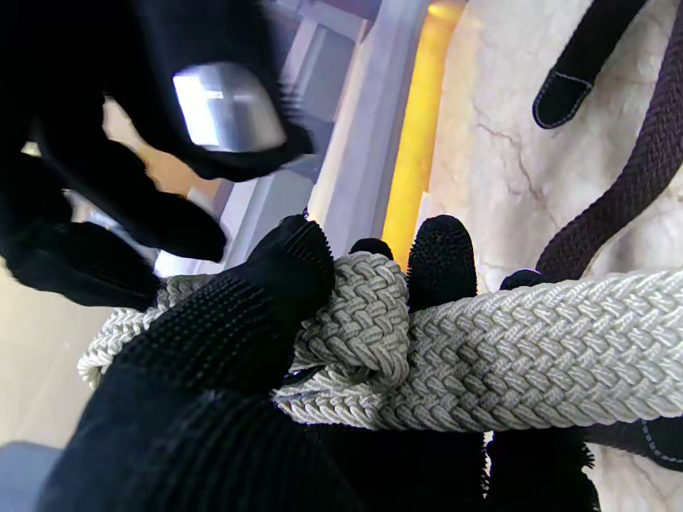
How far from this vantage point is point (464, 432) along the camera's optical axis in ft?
0.319

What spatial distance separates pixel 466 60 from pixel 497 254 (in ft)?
1.335

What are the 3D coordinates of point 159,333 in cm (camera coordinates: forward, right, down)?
(6.2, -2.9, 1.2)

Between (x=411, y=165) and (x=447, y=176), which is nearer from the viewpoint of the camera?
(x=447, y=176)

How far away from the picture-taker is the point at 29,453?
1.118 feet

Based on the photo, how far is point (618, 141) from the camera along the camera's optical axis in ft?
0.781

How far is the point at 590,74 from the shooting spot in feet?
0.896

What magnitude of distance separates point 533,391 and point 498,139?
38.1cm

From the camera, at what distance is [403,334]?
0.314ft

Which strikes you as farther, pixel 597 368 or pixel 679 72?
pixel 679 72

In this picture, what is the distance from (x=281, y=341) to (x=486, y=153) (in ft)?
1.405

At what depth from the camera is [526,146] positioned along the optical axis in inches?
13.82

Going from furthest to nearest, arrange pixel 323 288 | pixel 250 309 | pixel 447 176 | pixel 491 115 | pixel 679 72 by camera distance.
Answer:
pixel 447 176
pixel 491 115
pixel 679 72
pixel 323 288
pixel 250 309

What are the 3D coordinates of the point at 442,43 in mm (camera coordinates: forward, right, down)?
(752, 191, -404)

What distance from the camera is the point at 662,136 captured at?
182mm

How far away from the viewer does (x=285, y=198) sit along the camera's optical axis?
1.747ft

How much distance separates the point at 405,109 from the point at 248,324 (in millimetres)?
676
